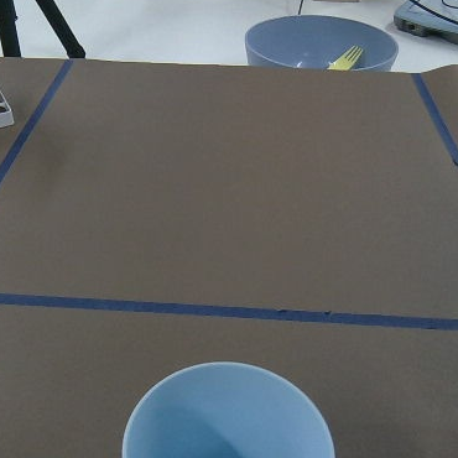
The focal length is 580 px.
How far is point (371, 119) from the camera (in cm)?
57.5
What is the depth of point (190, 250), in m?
0.422
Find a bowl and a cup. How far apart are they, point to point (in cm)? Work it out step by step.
Bowl: at (297, 40), depth: about 81.2 cm
Cup: at (220, 417), depth: about 25.2 cm
Offset across the image: about 42.2 cm
Depth offset = 81.2 - 25.2 = 56.0 cm
Straight-line distance = sqrt(offset across the image^2 + depth offset^2) = sqrt(42.2^2 + 56.0^2) = 70.1 cm
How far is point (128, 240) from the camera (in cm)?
43.0
